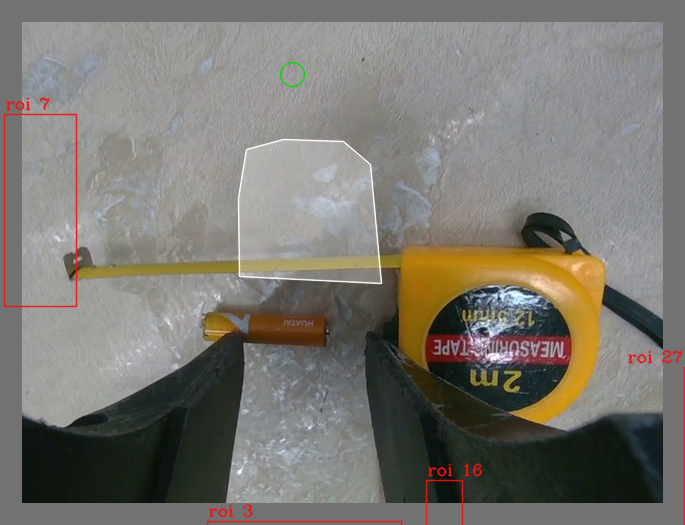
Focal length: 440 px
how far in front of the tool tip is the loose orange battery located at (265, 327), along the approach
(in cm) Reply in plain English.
Only counting the approach direction, the loose orange battery located at (265, 327) is forward of the fingertip plane by 0.6cm.
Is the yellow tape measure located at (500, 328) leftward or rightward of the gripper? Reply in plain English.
The lateral correction needed for the yellow tape measure located at (500, 328) is to the right.
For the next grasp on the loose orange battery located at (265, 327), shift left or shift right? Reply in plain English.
With respect to the fingers, the loose orange battery located at (265, 327) is located on the left.
